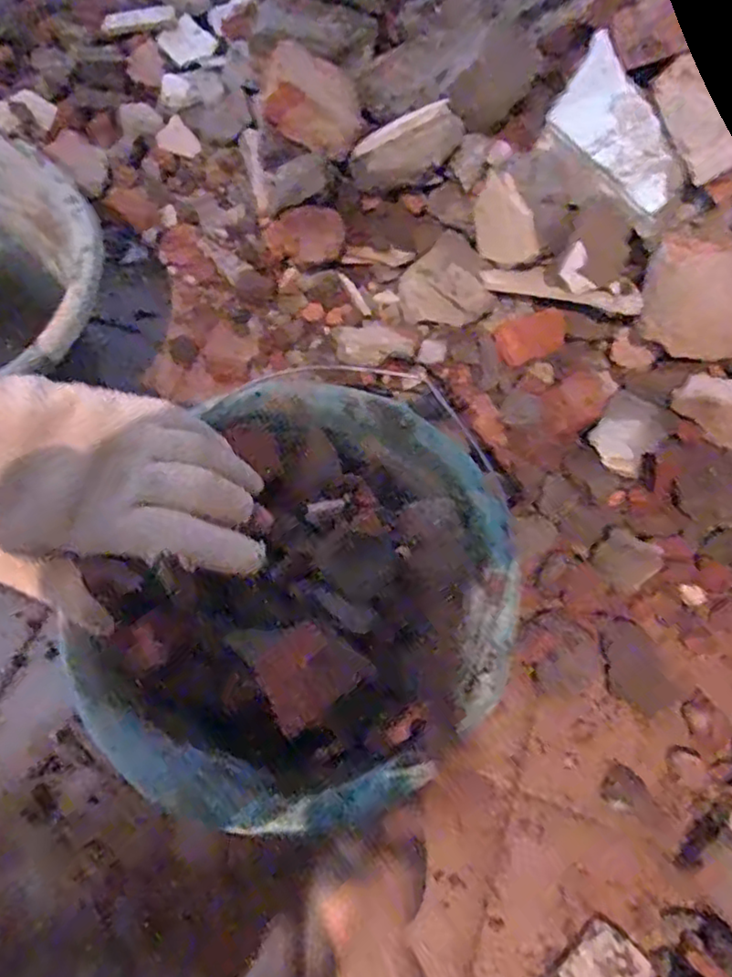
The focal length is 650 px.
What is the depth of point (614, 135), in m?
0.53
